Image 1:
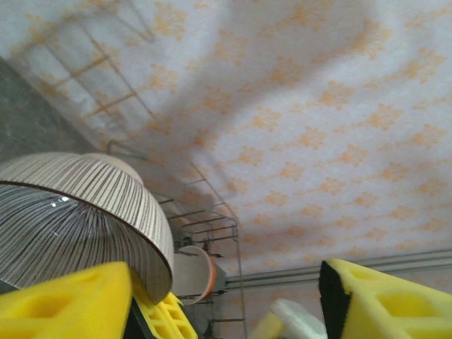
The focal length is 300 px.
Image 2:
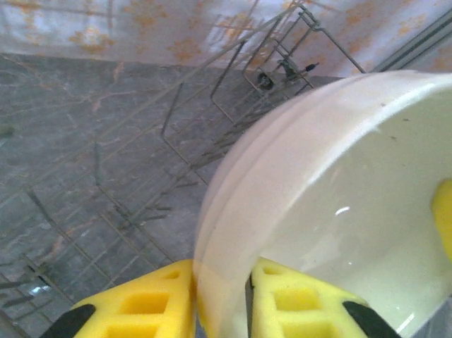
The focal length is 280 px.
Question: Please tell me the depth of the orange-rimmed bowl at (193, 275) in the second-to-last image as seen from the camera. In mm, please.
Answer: 615 mm

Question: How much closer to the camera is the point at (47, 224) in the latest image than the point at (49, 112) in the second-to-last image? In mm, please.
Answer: 195 mm

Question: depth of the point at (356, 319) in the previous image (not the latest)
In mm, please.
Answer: 71 mm

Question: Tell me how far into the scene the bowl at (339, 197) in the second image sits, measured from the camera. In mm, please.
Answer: 117 mm

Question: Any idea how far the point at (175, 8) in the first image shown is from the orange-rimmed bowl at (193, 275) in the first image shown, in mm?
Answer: 490 mm

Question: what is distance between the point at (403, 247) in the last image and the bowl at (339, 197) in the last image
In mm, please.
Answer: 43 mm

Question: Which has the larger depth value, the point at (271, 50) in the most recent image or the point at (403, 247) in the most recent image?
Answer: The point at (271, 50) in the most recent image

